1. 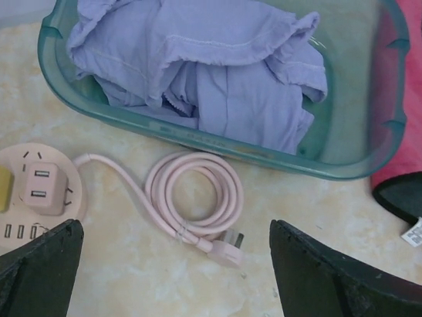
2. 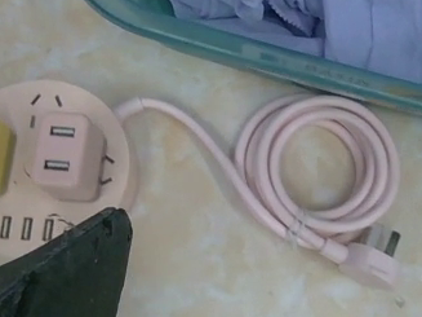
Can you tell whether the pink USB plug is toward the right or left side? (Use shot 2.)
left
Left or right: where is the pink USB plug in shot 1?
left
